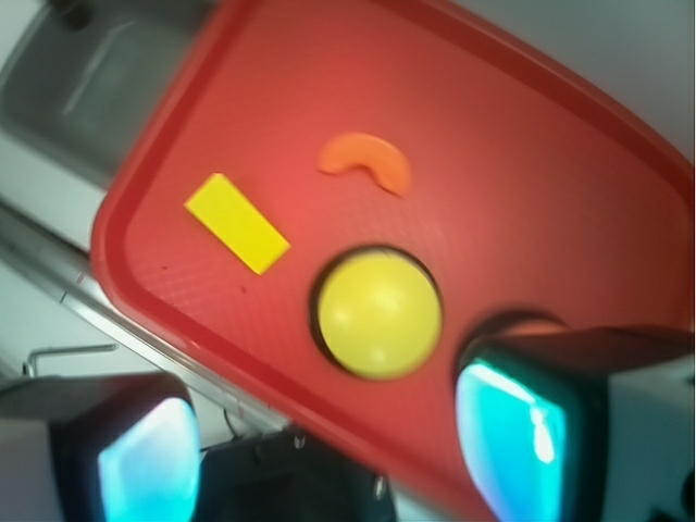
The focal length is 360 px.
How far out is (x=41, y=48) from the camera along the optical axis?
25.5 cm

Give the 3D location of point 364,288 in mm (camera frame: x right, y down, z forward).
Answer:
(20, 13, 209)

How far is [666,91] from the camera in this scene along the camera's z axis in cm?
25.0

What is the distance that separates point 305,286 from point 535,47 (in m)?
0.24

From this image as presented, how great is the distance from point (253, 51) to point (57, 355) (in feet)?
0.85

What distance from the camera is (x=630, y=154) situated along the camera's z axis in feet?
0.82

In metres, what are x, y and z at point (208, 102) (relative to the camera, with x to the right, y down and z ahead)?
(-0.087, -0.117, 0.251)

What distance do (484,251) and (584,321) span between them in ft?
0.29

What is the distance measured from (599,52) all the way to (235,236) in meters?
0.31

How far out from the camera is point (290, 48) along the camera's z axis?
253 mm

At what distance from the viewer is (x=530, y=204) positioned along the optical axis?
9.73 inches

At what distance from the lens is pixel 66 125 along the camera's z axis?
25.2 cm

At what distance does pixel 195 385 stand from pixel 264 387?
50 mm

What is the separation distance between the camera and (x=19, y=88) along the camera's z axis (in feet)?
0.83

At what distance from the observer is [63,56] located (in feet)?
0.83

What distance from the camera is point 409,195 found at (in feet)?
0.81

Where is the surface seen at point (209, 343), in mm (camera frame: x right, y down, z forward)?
(-80, 51, 236)

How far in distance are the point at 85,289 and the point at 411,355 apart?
22.4cm
